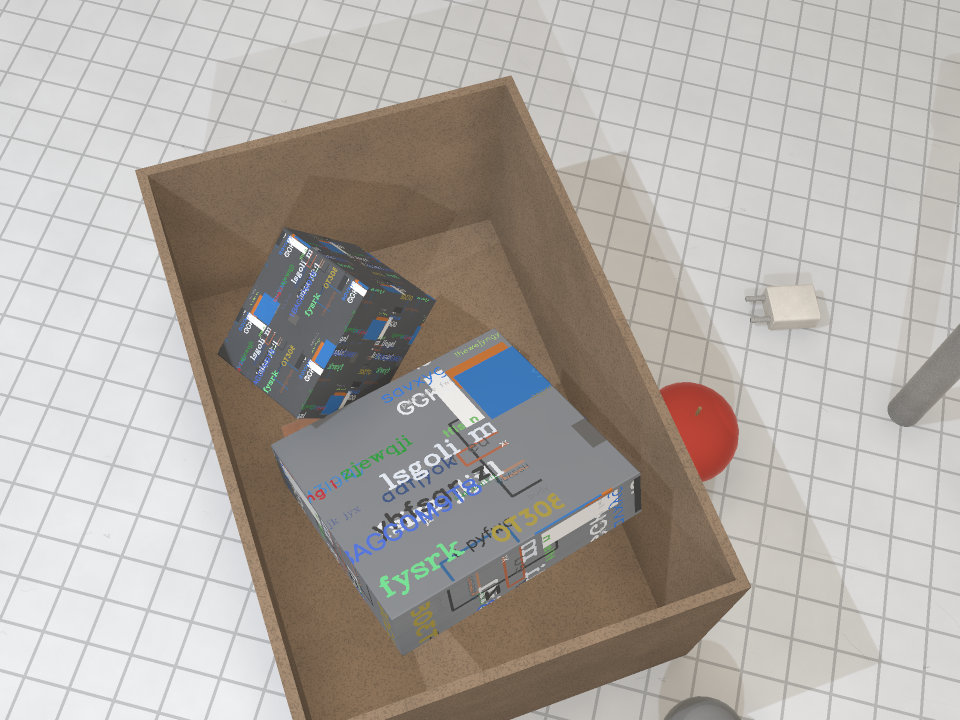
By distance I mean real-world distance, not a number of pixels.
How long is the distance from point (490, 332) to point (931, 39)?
0.569 m

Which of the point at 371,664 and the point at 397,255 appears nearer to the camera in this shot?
the point at 371,664

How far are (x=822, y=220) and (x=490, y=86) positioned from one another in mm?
334

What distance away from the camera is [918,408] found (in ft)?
2.848

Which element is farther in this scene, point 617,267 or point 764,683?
point 617,267

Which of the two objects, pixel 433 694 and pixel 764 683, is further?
pixel 764 683

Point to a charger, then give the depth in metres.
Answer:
[788,307], 0.918 metres

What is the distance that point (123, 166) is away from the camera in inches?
37.90

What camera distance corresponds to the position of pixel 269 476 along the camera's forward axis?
0.848 m

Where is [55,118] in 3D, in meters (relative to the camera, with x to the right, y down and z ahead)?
(-0.353, -0.201, 0.980)

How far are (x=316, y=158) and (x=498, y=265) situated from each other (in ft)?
0.635

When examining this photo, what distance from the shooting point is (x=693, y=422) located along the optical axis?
81.5 cm

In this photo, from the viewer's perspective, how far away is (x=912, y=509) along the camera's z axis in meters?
0.868

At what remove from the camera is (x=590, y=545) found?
83.8 cm

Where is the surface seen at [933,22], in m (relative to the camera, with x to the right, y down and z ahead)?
(0.417, -0.310, 1.083)

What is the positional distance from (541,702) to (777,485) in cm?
24.5

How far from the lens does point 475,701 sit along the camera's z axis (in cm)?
66.8

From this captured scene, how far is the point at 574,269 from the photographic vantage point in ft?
2.558
